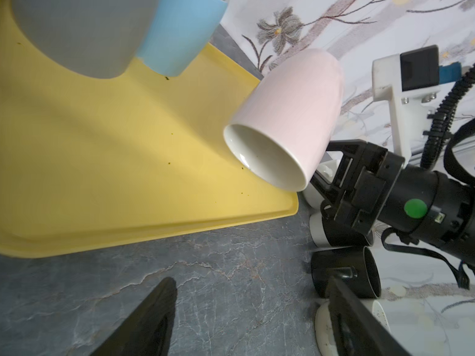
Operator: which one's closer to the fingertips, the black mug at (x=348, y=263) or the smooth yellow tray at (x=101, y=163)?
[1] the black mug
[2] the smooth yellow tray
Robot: [2]
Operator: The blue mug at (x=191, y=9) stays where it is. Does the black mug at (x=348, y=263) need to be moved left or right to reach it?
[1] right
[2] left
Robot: [2]
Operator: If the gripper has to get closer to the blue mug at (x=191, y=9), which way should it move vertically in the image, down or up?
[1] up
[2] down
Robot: [1]
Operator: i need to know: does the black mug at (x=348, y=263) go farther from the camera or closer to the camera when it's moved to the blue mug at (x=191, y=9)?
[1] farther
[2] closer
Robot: [2]
